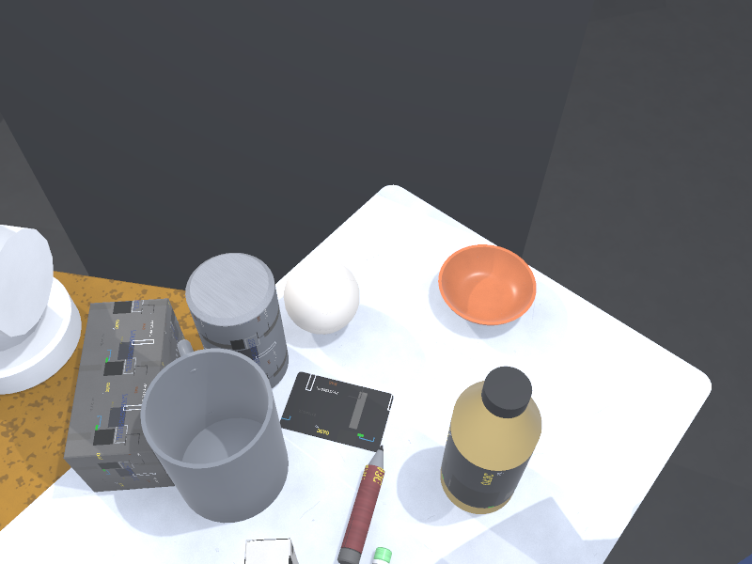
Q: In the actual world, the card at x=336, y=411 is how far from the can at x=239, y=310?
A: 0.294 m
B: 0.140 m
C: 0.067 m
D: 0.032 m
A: B
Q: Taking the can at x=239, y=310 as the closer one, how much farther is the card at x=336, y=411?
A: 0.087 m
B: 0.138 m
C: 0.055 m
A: A
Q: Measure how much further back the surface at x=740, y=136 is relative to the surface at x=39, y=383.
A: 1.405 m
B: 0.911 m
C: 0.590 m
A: A
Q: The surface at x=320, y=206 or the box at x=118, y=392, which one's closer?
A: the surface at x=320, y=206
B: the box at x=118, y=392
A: B
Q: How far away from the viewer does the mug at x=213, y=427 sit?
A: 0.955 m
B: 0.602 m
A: B
